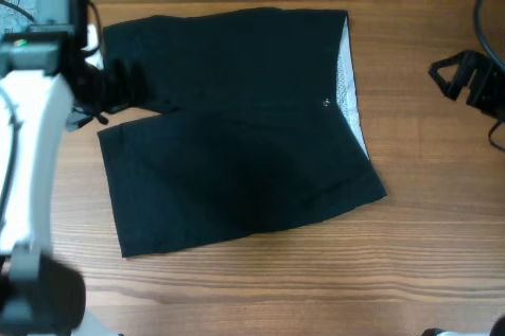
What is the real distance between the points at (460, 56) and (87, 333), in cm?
59.0
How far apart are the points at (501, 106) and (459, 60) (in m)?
0.080
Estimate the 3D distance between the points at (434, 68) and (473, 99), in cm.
8.8
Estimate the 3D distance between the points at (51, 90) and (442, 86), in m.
0.494
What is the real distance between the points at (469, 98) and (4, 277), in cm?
58.9
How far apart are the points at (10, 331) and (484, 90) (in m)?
0.624
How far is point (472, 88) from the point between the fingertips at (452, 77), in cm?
4.8
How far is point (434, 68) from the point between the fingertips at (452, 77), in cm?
5.4
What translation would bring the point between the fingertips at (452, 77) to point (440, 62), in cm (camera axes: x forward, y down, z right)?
-4.5, -1.2, -3.5
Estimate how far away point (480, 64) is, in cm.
63.4
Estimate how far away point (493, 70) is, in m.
0.621
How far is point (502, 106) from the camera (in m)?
0.626
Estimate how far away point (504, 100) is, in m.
0.620
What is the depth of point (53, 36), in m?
0.503
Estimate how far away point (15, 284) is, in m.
0.467
